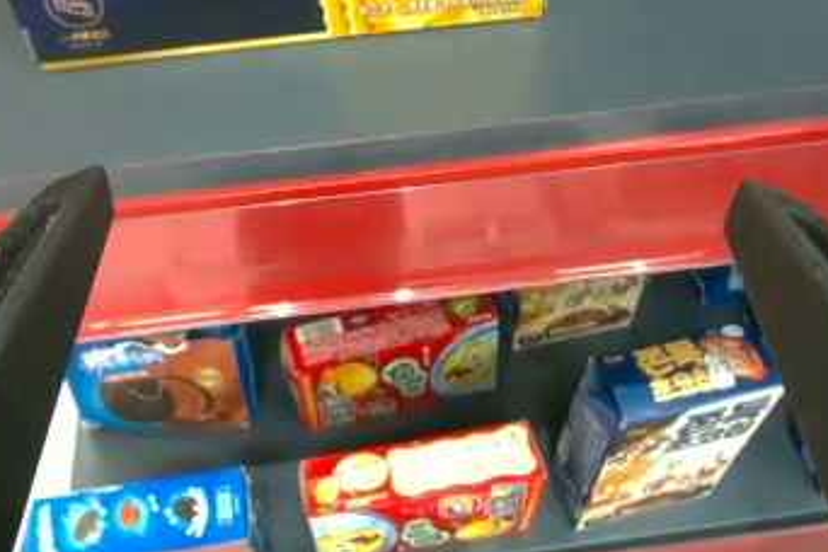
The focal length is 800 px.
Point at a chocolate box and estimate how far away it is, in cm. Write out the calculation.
Location: (400, 499)
Edges: (308, 515), (546, 473)
Apparent size = √((546 - 308)² + (515 - 473)²) = 242 px
Real size ≈ 14.1 cm
Distance from the camera = focal length · real size / apparent size = 800 · 14.1 / 242 = 46.6 cm
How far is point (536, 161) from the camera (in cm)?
20.8
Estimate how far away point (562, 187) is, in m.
0.212
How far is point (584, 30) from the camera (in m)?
0.241
